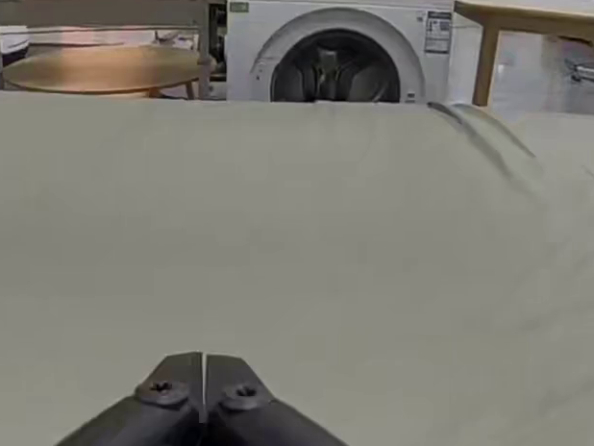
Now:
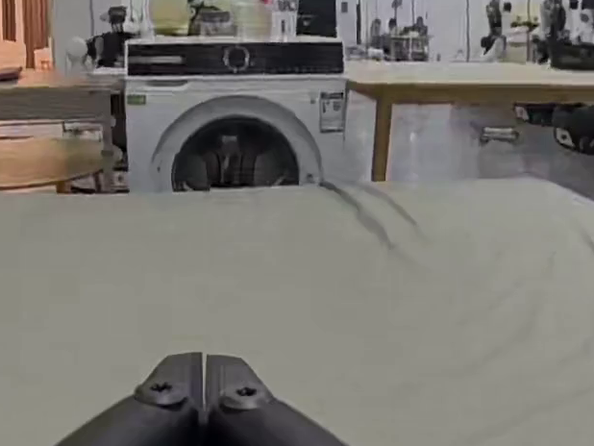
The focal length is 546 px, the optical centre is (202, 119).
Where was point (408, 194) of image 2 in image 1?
[517, 122]
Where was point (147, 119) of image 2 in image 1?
[248, 27]
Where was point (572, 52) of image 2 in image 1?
out of view
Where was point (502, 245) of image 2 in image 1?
out of view
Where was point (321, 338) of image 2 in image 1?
[439, 262]
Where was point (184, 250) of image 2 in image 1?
[292, 161]
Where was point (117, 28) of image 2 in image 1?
out of view
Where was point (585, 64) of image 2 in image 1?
out of view
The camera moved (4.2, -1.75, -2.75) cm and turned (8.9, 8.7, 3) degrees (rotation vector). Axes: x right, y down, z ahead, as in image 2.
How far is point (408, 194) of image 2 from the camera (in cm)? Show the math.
Match in image 1: (517, 122)
Lens distortion: too large to triangulate
Depth by eye ≈ 92.8 cm
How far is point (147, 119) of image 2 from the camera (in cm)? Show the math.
Match in image 1: (248, 27)
Lens distortion: small
Without the rotation = (248, 27) rotated by (-8.9, -8.7, -3) degrees = (162, 113)
Disparity in x = 162 − 147 = 15 px
Pixels from centre = 162 − 202 = -40 px
Depth = (focal length × move right − pixels from centre × move ahead) ÷ disparity = (546 × 4.2 − (-40) × (-2.75)) ÷ 15 = (2293.2 − 110) ÷ 15 = 2183.2 ÷ 15 = 145.5 cm
